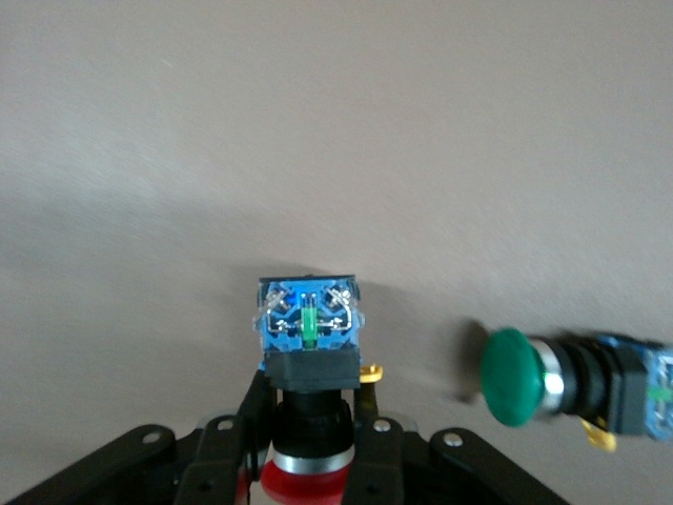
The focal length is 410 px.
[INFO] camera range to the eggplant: not in this picture
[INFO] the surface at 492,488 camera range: 91 mm
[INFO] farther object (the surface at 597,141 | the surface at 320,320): the surface at 597,141
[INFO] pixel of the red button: 306,357
